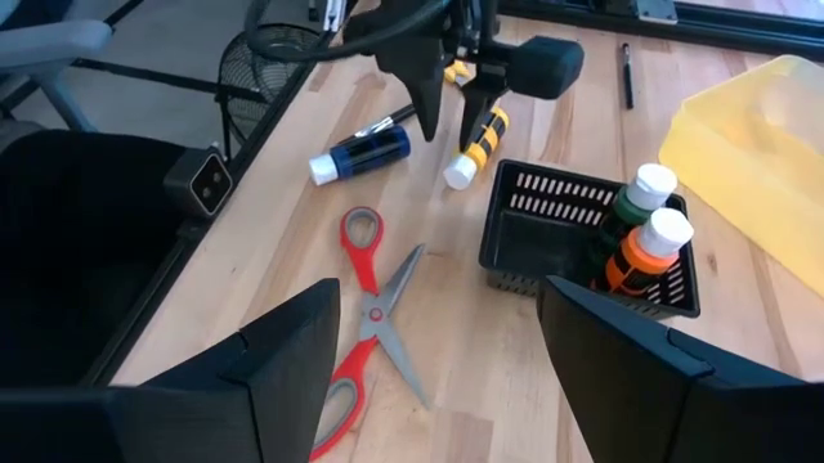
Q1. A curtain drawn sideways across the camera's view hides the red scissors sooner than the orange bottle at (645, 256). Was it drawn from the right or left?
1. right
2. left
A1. 2. left

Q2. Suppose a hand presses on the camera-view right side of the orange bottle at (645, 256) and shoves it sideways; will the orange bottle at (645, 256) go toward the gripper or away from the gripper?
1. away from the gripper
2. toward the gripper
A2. 2. toward the gripper

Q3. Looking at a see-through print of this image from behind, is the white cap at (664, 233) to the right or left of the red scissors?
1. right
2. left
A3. 2. left

